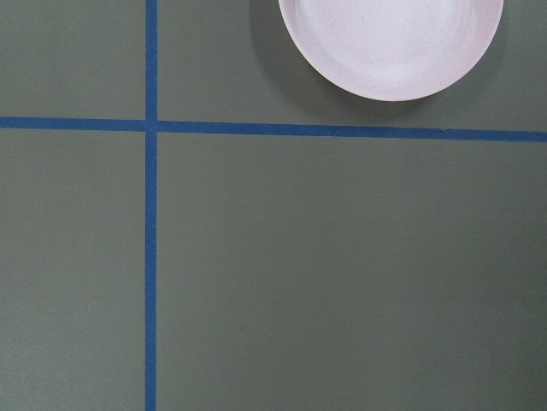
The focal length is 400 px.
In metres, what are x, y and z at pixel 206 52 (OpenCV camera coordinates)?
(-0.060, -0.138, 0.354)

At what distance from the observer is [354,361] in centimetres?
37.9

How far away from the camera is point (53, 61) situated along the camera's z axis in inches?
13.57

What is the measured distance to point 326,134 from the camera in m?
0.365

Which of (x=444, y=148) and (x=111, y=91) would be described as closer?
(x=111, y=91)

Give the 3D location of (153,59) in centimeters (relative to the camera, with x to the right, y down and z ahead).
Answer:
(-10.6, -13.0, 35.1)

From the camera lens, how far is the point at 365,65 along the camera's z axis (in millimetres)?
361

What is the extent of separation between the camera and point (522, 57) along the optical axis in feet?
1.227

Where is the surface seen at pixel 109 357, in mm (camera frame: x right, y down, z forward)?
(-150, 137, 362)

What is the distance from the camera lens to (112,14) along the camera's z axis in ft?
1.135

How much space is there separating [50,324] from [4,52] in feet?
0.795

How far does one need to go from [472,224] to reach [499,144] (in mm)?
81

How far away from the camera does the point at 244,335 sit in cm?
37.0

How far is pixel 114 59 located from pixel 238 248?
0.200 metres

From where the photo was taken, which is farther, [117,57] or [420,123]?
[420,123]

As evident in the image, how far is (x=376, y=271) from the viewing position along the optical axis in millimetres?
376

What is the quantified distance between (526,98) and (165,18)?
343 millimetres

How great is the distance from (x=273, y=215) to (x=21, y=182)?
0.736 feet

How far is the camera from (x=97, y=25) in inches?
13.61
